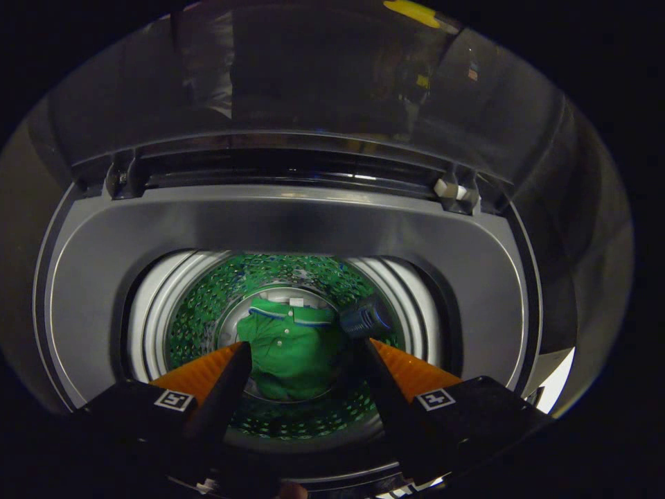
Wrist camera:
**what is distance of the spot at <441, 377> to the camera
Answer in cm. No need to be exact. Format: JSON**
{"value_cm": 9}

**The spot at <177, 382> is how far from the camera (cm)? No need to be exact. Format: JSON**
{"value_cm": 7}

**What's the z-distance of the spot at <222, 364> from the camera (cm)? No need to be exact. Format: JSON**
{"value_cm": 10}

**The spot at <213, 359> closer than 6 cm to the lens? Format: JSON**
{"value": false}

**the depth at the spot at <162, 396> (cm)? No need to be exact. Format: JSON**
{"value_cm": 5}

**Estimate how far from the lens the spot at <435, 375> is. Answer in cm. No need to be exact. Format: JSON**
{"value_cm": 9}

